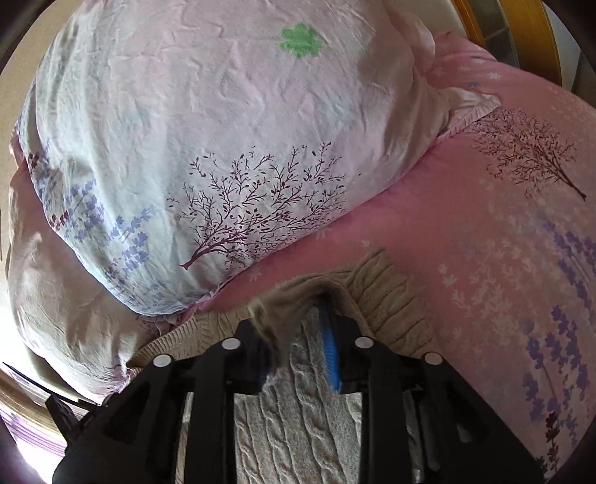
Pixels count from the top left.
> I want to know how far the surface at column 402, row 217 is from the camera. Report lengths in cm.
15.4cm
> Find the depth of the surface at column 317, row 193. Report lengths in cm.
14.4cm
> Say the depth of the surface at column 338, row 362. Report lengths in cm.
7.5cm
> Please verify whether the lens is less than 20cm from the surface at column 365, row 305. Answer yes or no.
yes
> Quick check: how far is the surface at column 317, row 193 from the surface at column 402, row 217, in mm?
65mm
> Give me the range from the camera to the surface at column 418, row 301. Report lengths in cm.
10.6cm
